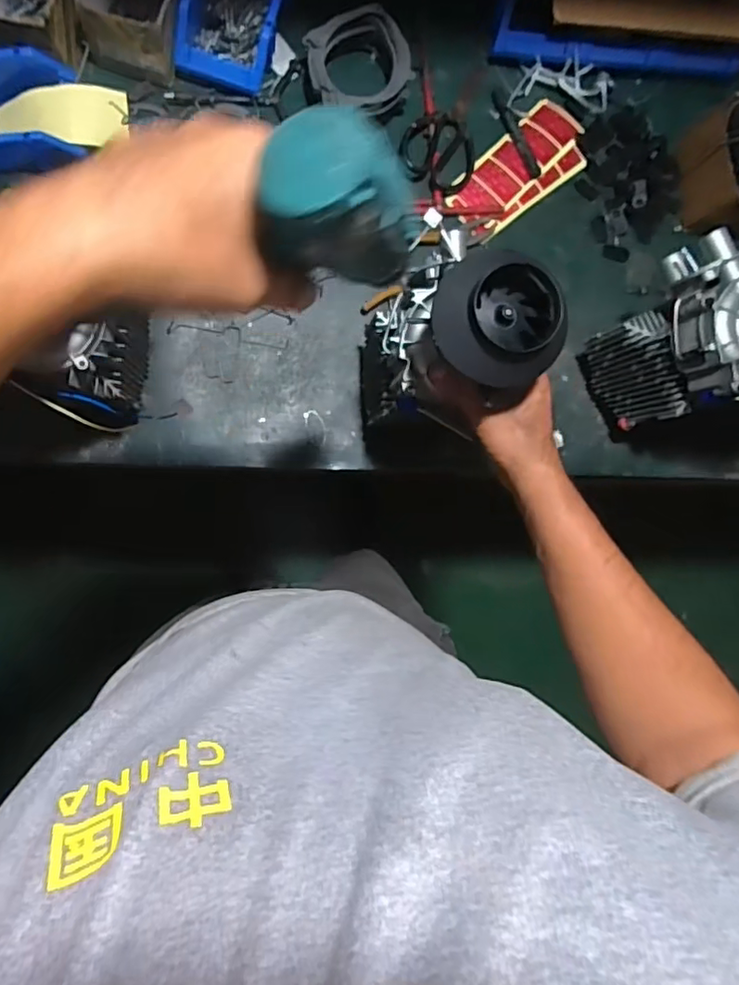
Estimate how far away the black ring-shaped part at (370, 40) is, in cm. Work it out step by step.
Opposite edges: (371, 4), (371, 116)
True span: about 14.4 cm
Apparent span = 116 - 4 = 112 px
Focal length: about 570 px
Distance = focal length * true span / apparent span = 570 * 14.4 / 112 = 73.3 cm
